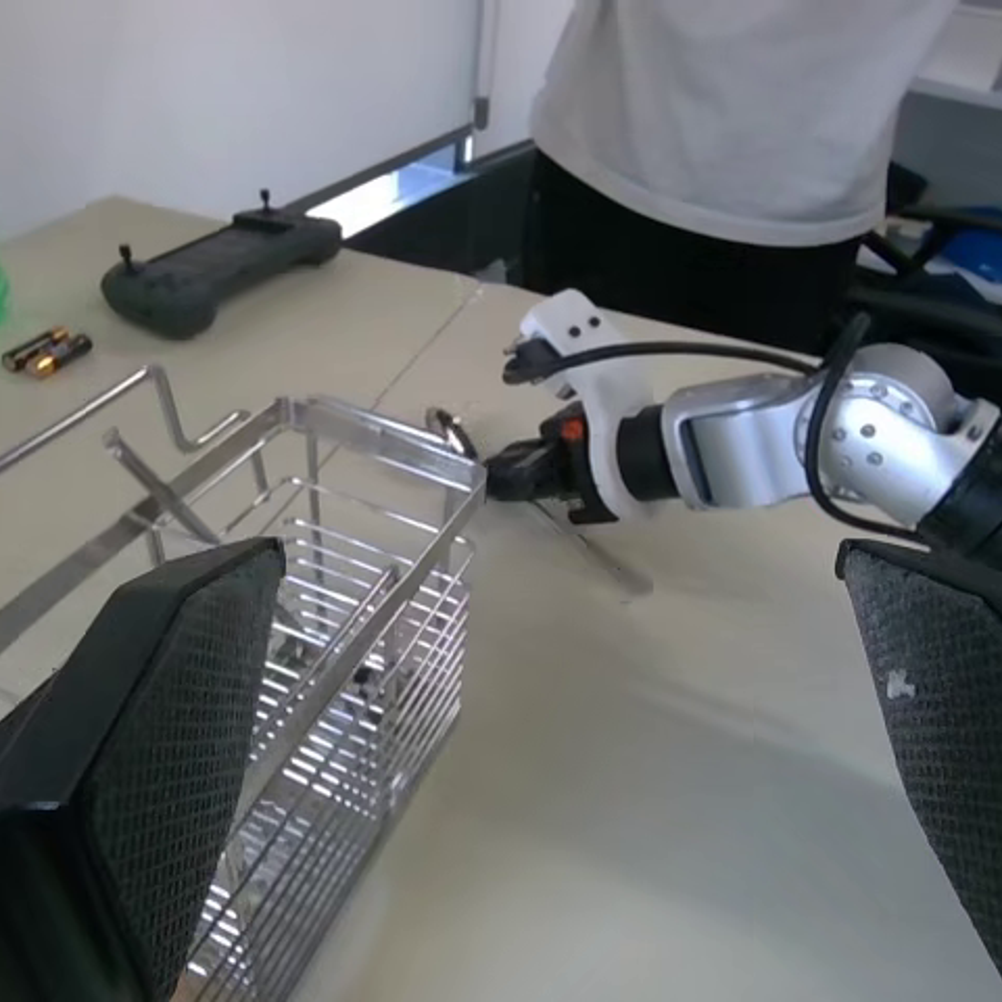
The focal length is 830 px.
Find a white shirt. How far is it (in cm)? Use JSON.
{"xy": [737, 107], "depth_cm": 79.9}
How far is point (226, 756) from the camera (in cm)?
8.2
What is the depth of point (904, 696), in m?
0.088
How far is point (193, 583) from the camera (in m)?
0.079
